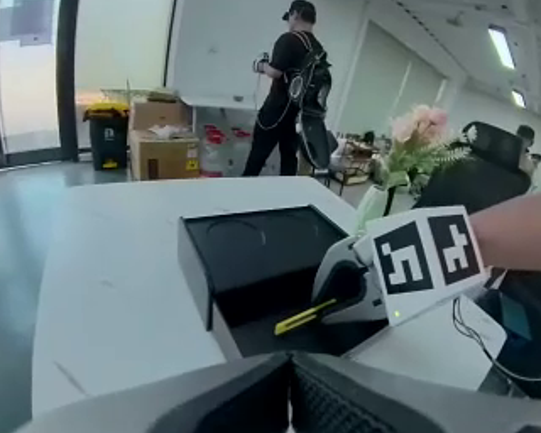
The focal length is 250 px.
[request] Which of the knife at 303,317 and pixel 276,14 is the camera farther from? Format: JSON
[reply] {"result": "pixel 276,14"}
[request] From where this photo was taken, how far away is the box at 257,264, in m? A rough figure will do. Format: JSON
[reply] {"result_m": 0.3}
